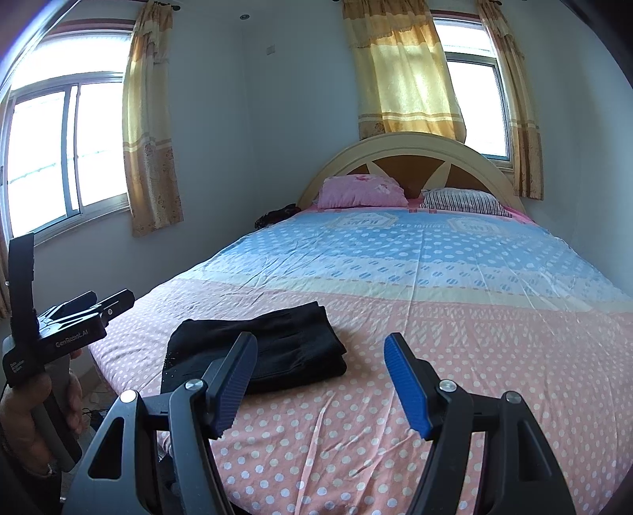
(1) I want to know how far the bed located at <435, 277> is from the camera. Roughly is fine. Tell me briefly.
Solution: Roughly 57 cm.
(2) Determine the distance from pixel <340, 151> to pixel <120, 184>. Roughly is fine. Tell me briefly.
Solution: Around 167 cm, point to point.
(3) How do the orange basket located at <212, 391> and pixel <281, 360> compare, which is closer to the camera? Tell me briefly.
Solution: No orange basket in view, so I can't say.
